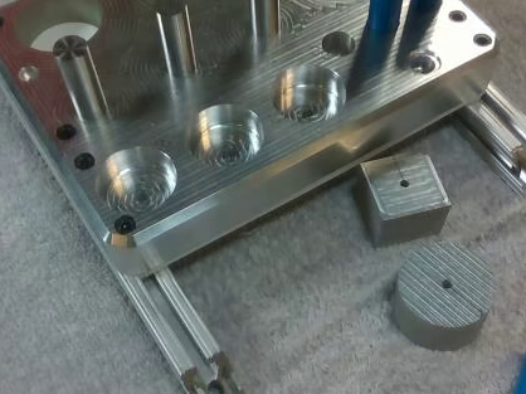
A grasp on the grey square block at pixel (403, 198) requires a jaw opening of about 47 millimeters.
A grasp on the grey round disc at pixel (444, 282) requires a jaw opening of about 47 millimeters.
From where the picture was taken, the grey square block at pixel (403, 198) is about 411 millimeters away.
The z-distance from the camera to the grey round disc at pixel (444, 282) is 387 millimeters.
